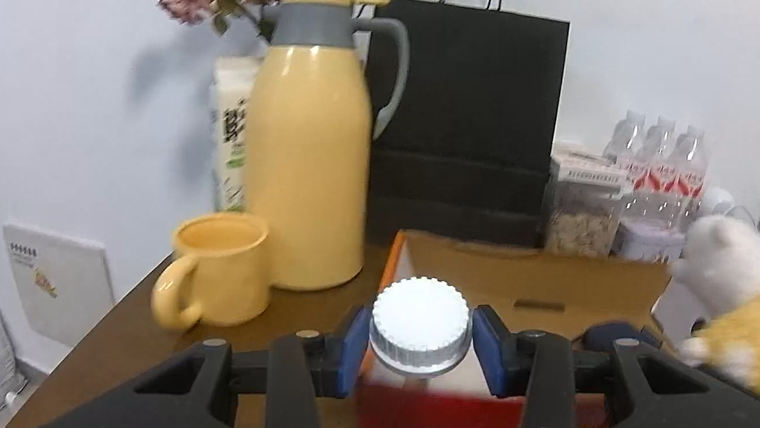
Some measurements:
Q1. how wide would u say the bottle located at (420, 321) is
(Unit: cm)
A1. Looks like 3.2 cm.

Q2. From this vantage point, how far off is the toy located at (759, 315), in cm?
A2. 13.9 cm or so.

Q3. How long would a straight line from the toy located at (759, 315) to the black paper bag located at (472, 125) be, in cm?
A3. 43.9 cm

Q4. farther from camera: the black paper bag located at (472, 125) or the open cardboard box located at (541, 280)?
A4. The farther one is the black paper bag.

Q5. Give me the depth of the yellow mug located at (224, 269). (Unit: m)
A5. The camera is 0.346 m from the yellow mug located at (224, 269).

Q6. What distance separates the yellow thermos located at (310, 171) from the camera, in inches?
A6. Looks like 16.0 in.

